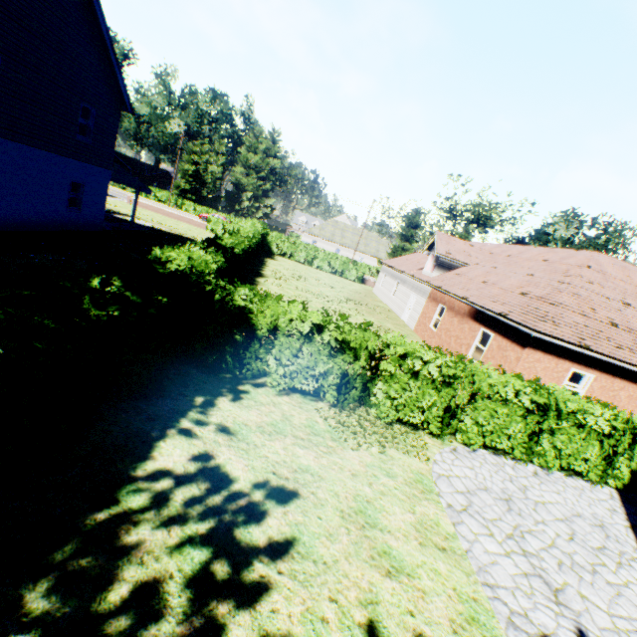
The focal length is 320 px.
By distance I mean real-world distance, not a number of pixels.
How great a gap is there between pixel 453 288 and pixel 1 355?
19.4 meters

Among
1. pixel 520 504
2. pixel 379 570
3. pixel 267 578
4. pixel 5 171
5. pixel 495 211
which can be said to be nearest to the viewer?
pixel 267 578

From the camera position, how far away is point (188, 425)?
602 cm

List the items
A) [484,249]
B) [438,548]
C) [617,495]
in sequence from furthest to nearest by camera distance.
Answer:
[484,249] > [617,495] > [438,548]

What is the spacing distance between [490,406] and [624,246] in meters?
34.1

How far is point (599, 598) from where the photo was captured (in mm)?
5406

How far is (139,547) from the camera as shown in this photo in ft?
12.5

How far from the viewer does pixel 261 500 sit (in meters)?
5.00

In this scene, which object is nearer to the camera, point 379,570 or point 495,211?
point 379,570

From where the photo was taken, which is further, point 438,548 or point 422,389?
point 422,389

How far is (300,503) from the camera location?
204 inches

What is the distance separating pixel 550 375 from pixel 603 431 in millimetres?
4167

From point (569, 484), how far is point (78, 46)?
24.2m

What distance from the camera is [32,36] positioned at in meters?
11.7

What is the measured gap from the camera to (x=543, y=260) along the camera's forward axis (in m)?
17.8

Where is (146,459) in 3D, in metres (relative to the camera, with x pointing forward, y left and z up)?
(5.00, 2.69, -2.21)

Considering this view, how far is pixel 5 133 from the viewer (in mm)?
11828

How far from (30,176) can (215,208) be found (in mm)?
68308

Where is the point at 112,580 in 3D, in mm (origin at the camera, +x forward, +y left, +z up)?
(3412, 2202, -2810)

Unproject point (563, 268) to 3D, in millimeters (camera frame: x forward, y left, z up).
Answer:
(15781, -12156, 2490)

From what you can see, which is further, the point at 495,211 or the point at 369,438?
the point at 495,211

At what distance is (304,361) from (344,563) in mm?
4249

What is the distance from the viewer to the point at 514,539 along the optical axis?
6.05 meters
